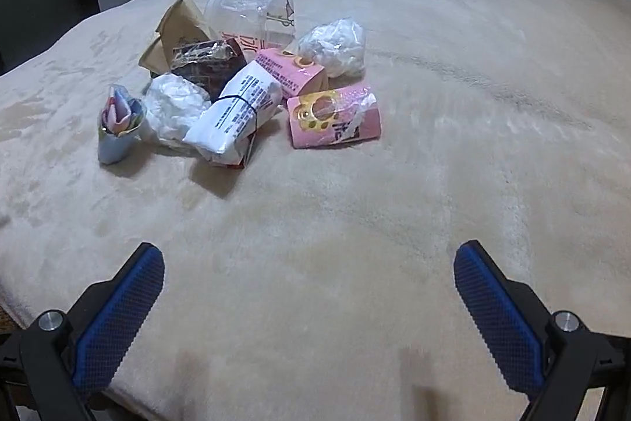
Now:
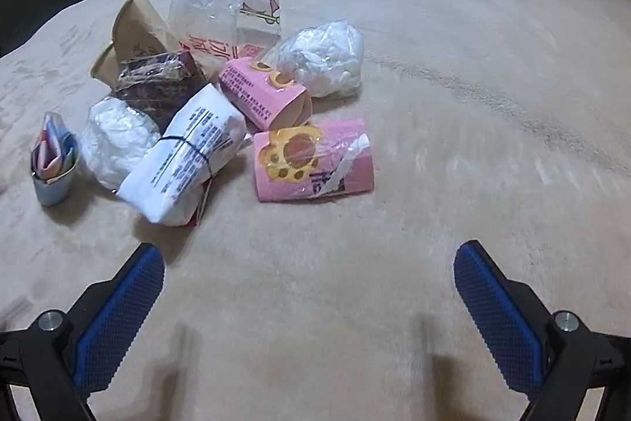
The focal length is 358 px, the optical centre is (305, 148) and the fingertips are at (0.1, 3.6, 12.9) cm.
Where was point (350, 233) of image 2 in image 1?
[366, 166]
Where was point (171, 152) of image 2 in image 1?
[229, 106]
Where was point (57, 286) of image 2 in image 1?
[122, 223]
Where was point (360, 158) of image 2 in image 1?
[370, 110]
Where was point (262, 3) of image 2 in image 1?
[279, 8]
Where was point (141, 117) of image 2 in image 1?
[195, 88]
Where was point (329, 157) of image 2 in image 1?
[346, 111]
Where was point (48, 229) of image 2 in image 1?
[109, 181]
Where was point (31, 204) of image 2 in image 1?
[89, 165]
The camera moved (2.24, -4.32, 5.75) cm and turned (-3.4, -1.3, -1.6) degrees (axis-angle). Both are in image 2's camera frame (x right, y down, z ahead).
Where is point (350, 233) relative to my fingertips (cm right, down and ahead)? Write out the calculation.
Same point in image 1: (366, 166)
Lens distortion: small
Without the rotation = (366, 166) rotated by (3.4, 1.3, 1.6) degrees = (374, 147)
Disparity in y = 147 - 233 = -86 px
Pixels from centre = 147 - 148 = -1 px
Depth = (focal length × move down - pixels from centre × move ahead) / disparity = (358 × (-4.32) - (-1) × 5.75) / (-86) = (-1546.56 - (-5.75)) / (-86) = -1540.81 / (-86) = 17.9 cm
Right of the camera = (x - centre x) × depth / focal length = (350 - 305) × 17.9 / 358 = 2.2 cm
Down from the camera = (y - centre y) × depth / focal length = (233 - 148) × 17.9 / 358 = 4.2 cm
Offset = (right, down, depth) - fingertips = (2.2, 4.2, 17.9) - (0.1, 3.6, 12.9) = (2.1, 0.6, 5.0) cm
Between the fingers? no
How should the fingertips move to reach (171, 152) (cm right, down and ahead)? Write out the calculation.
Same point in image 1: (229, 106)
Lens distortion: small
Without the rotation = (229, 106) rotated by (3.4, 1.3, 1.6) degrees = (238, 83)
Disparity in y = 83 - 152 = -69 px
Pixels from centre = 83 - 148 = -65 px
Depth = (focal length × move down - pixels from centre × move ahead) / disparity = (358 × (-4.32) - (-65) × 5.75) / (-69) = (-1546.56 - (-373.75)) / (-69) = -1172.81 / (-69) = 17.0 cm
Right of the camera ≈ -6.8 cm
Down from the camera ≈ 0.2 cm
Offset = (right, down, depth) - fingertips = (-6.8, 0.2, 17.0) - (0.1, 3.6, 12.9) = (-6.9, -3.4, 4.1) cm
Between the fingers? no
